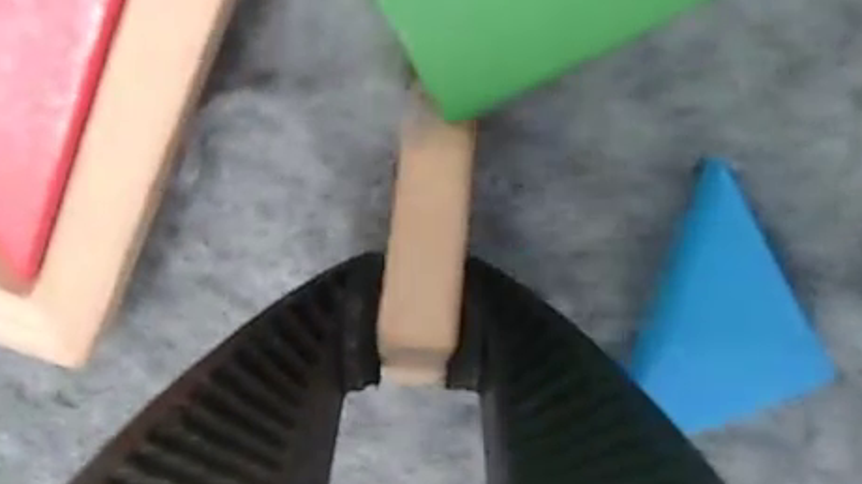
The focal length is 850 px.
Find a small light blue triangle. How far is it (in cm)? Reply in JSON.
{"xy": [729, 347], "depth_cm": 11.4}
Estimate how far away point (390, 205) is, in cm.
11.8
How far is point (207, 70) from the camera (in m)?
0.10
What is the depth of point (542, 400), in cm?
9.6
